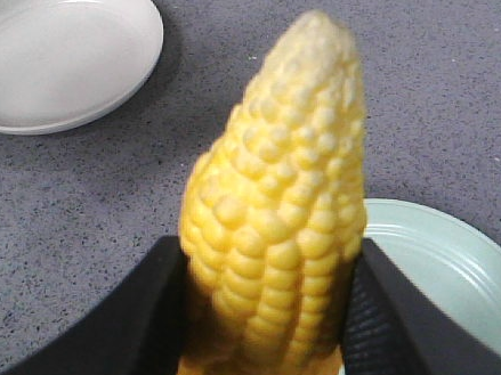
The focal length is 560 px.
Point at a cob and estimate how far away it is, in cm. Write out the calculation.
Pixel: (275, 213)
Edge pixels: (181, 215), (364, 230)
Size in pixels = sqrt((364 - 181)**2 + (230 - 215)**2) = 184 px
Real size ~ 3.5 cm
Distance from the camera = focal length * real size / size in pixels = 560 * 3.5 / 184 = 10.7 cm
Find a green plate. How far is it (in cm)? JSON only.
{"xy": [475, 282], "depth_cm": 36.9}
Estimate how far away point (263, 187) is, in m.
0.097
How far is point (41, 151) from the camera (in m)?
0.473
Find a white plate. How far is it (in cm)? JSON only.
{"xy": [45, 54], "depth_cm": 53.4}
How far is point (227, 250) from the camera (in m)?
0.099
